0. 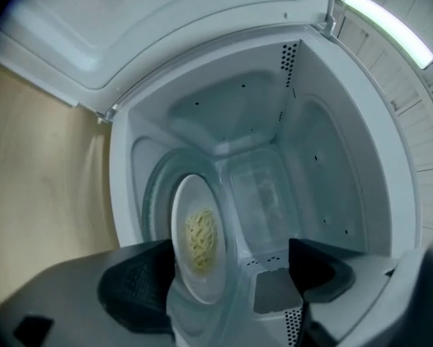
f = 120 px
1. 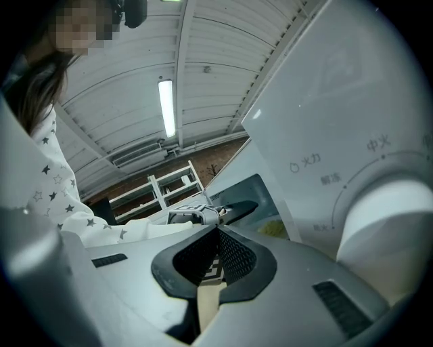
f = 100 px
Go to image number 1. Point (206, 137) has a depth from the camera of 366.5 cm.
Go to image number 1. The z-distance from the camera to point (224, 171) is 18.0 cm.
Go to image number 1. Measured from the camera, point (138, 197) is 227.4 cm away.
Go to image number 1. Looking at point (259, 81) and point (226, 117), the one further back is point (226, 117).
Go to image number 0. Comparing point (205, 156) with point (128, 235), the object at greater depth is point (205, 156).
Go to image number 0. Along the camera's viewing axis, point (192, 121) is 18.1 cm out.
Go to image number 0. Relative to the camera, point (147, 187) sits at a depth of 11.6 cm.
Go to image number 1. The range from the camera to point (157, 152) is 253.5 cm.
